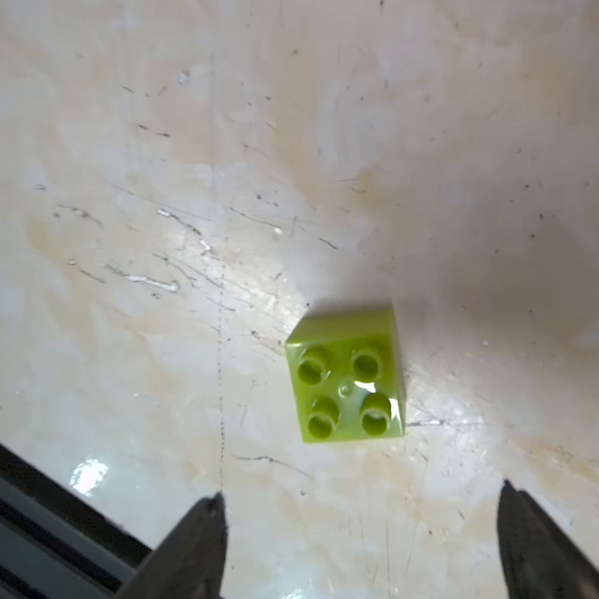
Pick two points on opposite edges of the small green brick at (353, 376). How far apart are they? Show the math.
Real size: about 3.1 cm
Edge pixels: (292, 382), (400, 372)
Size in pixels = sqrt((400 - 292)^2 + (382 - 372)^2) = 108 px
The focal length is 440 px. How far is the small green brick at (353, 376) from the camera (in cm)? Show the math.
Distance from the camera = focal length * real size / size in pixels = 440 * 3.1 / 108 = 12.6 cm
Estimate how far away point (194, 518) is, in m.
0.085
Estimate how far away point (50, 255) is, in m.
0.155
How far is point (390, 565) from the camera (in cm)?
16.3
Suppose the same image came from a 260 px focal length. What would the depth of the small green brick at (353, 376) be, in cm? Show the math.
Distance from the camera = focal length * real size / size in pixels = 260 * 3.1 / 108 = 7.5 cm
